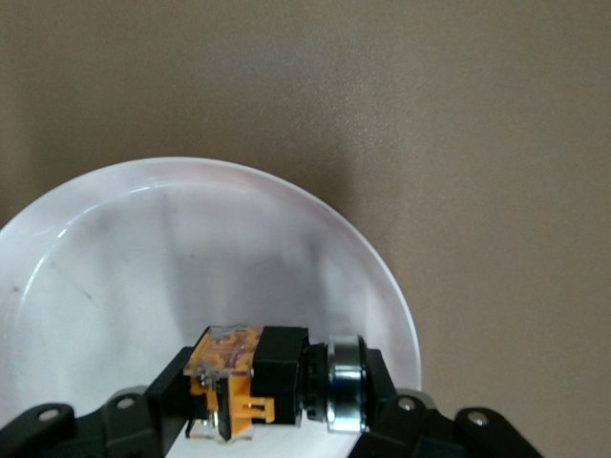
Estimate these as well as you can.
Is the camera closer to the orange switch at x=258, y=383 than to the spot at x=191, y=96? Return a boolean.
True
Let me check the distance from the spot at x=130, y=274 to the spot at x=227, y=285. I need it in cm. Just the number.
4.1
The spot at x=446, y=109 — depth (cm)? Just the number.
14.9
